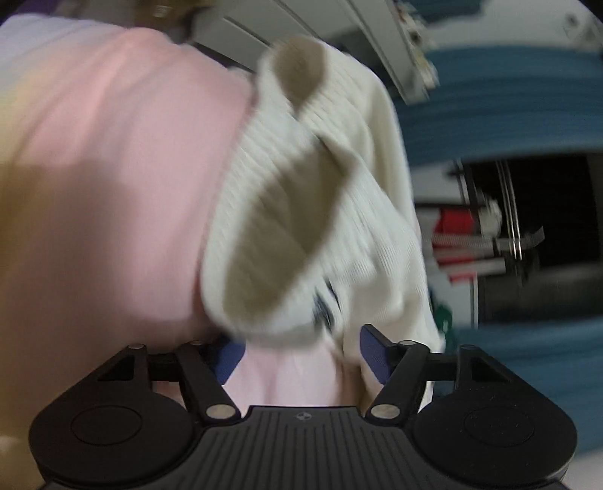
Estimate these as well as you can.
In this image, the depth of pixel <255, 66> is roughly 1.1 meters.
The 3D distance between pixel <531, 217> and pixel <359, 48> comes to 1.7 meters.
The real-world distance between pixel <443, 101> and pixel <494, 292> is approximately 1.3 meters.
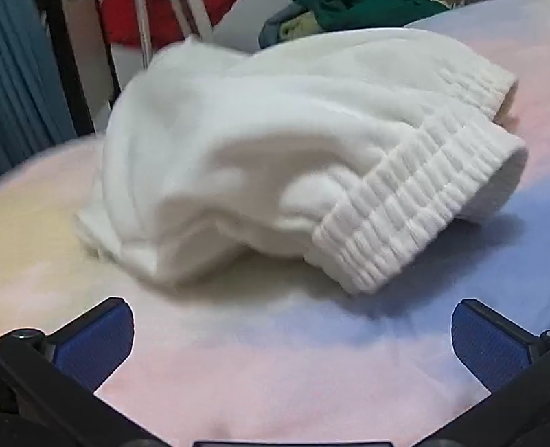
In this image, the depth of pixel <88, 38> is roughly 1.1 meters.
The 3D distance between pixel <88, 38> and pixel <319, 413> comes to 1.2 meters.
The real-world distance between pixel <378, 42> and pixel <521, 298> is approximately 0.3 meters.
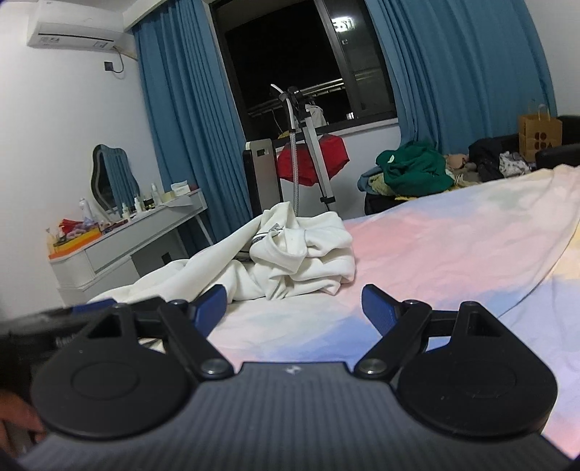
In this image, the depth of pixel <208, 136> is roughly 1.9 meters.
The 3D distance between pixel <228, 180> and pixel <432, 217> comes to 1.7 meters.
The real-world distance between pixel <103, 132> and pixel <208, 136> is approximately 0.8 meters.
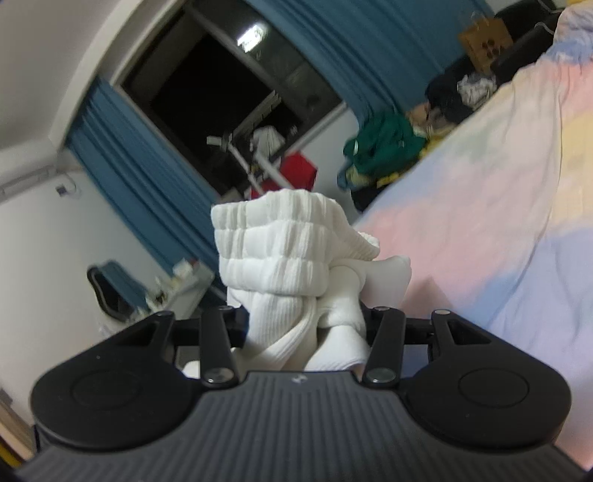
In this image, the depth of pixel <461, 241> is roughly 0.4 meters.
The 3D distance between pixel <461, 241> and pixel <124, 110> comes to 2.3 meters.
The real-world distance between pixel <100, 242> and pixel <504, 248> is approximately 2.4 meters.
